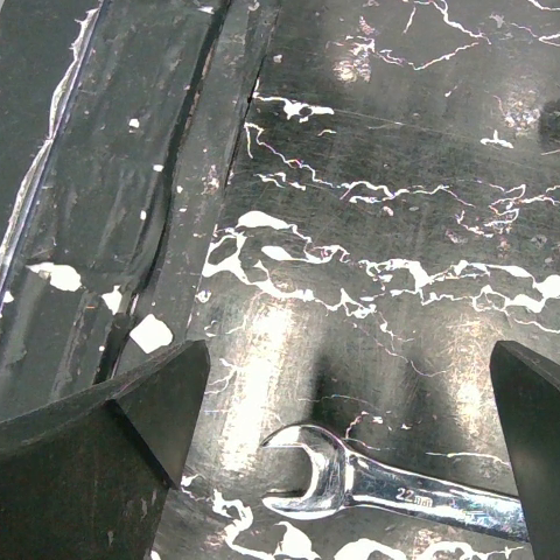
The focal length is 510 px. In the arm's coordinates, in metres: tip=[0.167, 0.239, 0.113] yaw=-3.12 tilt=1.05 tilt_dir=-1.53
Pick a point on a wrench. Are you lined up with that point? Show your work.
Wrench: at (355, 481)
Going straight down, the gripper lands at: (354, 359)
Gap right in the picture ≈ 0.001 m
Gap up in the picture ≈ -0.056 m
Picture right, in the arm's axes = (cos(yaw), sin(yaw)) = (cos(-3.12), sin(-3.12)) = (-1.000, -0.022)
Picture up, in the arm's axes = (-sin(yaw), cos(yaw)) = (0.022, -1.000)
Move = gap right * picture right + gap up * picture up = 0.001 * (-1.000, -0.022) + (-0.056) * (0.022, -1.000) = (-0.002, 0.056) m
Target = tip + move = (0.167, 0.239) + (-0.002, 0.056) = (0.165, 0.295) m
Distance to move = sqrt((-0.002)^2 + 0.056^2) = 0.056 m
Lined up (within 0.02 m)? 0.056 >= 0.02, so no
